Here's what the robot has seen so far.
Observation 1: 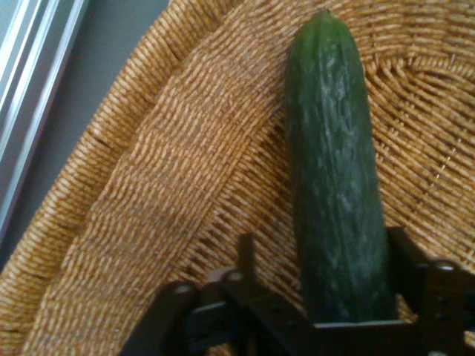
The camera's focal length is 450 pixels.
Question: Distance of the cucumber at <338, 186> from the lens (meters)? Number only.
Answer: 0.188

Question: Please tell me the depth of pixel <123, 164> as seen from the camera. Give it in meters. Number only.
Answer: 0.210

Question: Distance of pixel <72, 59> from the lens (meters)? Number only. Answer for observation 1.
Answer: 0.411

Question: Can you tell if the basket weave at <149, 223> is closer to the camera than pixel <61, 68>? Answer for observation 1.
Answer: Yep

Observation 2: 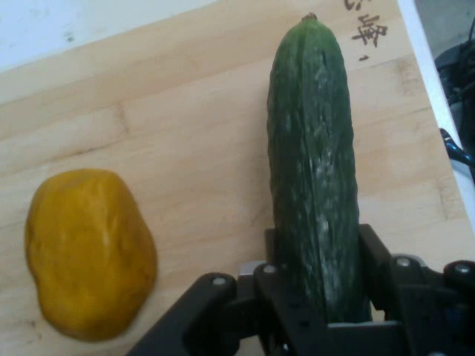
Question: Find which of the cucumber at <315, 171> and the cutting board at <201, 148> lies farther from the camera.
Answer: cutting board

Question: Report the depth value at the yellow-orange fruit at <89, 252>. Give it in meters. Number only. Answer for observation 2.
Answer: 0.224

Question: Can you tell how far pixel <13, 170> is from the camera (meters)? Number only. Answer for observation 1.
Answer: 0.398

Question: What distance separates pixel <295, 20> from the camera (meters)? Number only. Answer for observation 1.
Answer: 0.215

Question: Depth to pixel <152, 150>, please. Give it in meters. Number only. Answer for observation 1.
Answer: 0.216

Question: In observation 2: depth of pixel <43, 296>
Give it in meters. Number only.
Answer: 0.224

